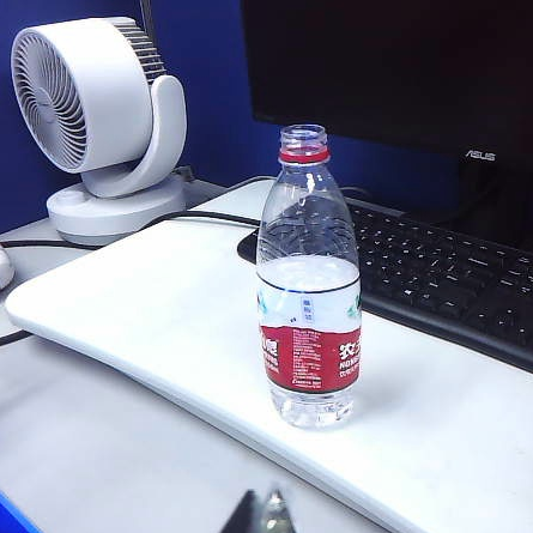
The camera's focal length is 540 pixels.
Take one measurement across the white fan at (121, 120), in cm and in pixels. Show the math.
Actual span ≈ 22.9 cm
Endpoints: (37, 144), (184, 103)
Apparent span = √((184 - 37)² + (144 - 103)²) = 153 px
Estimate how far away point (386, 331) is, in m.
0.53
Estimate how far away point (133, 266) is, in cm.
64.8
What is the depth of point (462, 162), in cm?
60.5
